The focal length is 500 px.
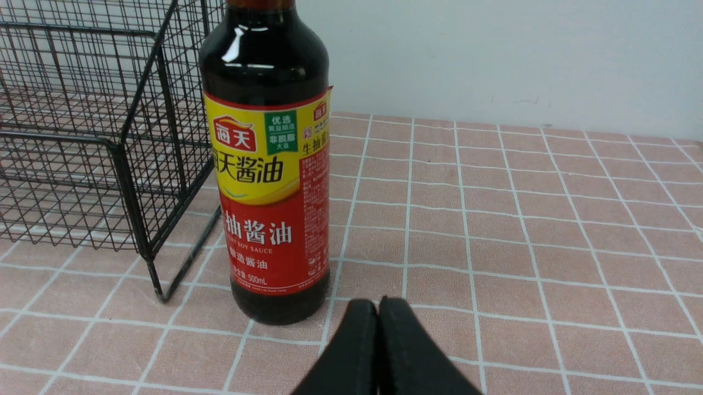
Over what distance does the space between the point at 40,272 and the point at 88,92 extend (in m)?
0.366

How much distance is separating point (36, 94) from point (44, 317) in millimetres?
451

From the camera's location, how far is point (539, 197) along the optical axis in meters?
0.545

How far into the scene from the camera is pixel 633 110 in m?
0.669

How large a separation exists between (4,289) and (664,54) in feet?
2.414

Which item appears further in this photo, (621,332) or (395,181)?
(395,181)

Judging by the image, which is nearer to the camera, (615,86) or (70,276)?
(70,276)

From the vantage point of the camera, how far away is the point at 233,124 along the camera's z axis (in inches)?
9.76

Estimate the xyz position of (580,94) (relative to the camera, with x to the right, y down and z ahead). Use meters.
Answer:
(0.303, -0.143, 0.662)

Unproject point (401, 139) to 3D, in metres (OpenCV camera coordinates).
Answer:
(0.064, -0.081, 0.640)

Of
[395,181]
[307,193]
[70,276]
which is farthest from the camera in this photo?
[395,181]

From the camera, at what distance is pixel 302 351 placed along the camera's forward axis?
357 millimetres

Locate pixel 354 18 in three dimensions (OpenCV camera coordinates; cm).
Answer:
(0.4, -23.3, 63.4)

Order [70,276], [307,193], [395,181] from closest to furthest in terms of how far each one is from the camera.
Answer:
[307,193] < [70,276] < [395,181]

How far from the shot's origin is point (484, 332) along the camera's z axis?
0.387 metres

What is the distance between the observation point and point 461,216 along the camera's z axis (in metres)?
0.510

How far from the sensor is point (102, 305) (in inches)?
14.95

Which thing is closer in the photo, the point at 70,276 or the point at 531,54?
the point at 70,276

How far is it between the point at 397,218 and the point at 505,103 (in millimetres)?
287

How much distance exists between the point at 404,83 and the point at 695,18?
35.2cm

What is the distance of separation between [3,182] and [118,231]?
16.0 centimetres

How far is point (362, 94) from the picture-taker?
697mm

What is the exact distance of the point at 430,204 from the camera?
524 millimetres
